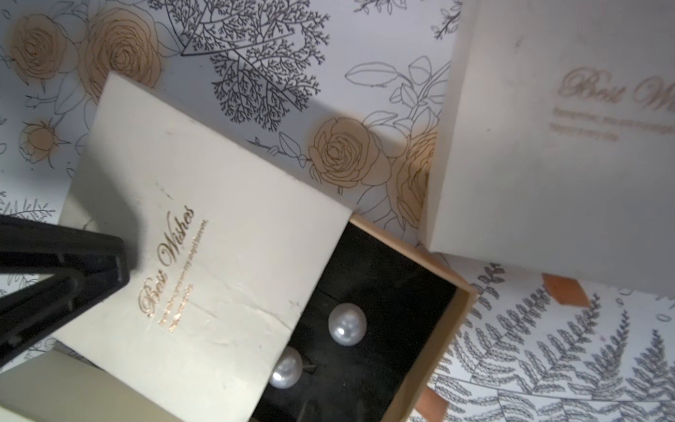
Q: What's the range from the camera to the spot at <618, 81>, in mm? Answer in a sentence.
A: In this image, the depth of the spot at <618, 81> is roughly 92 mm.
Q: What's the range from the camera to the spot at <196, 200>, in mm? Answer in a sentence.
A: In this image, the depth of the spot at <196, 200> is roughly 110 mm.
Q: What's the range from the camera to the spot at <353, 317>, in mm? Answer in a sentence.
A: In this image, the depth of the spot at <353, 317> is roughly 116 mm.
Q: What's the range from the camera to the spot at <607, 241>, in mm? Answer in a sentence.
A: In this image, the depth of the spot at <607, 241> is roughly 95 mm.
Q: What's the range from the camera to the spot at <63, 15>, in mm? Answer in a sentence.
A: In this image, the depth of the spot at <63, 15> is roughly 150 mm.
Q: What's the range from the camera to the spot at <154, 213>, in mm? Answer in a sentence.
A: In this image, the depth of the spot at <154, 213> is roughly 112 mm.
